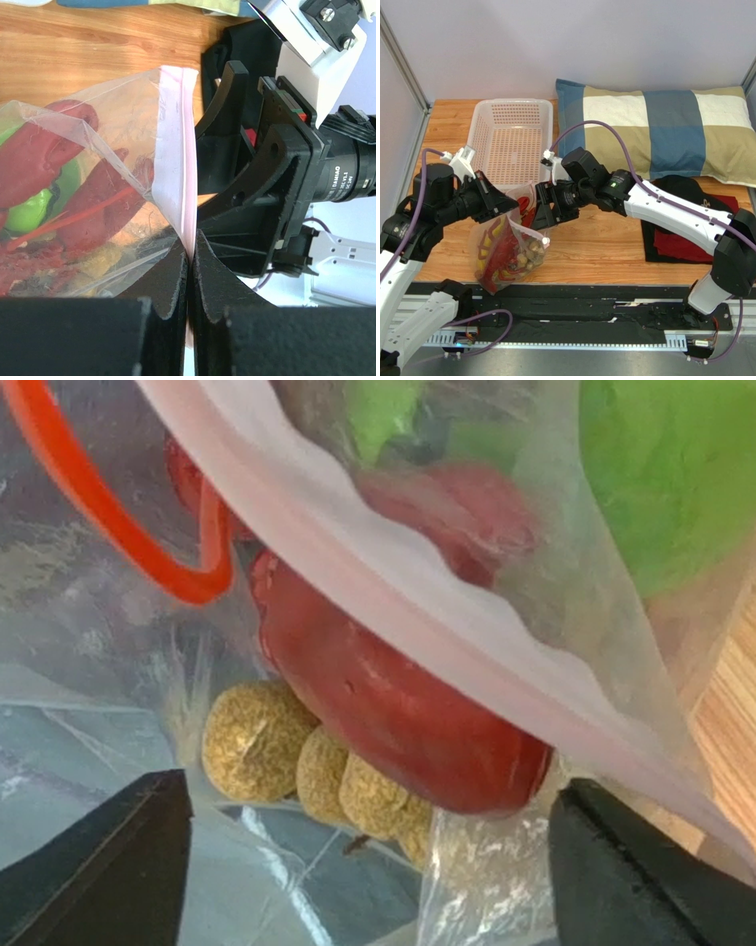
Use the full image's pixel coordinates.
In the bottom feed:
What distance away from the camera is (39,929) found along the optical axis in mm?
92

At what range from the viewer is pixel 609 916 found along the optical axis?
0.110m

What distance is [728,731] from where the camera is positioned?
1.004 feet

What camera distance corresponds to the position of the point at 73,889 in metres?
0.102

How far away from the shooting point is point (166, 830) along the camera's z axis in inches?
5.36

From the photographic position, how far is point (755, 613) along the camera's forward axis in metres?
0.294

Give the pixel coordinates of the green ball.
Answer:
(666, 440)
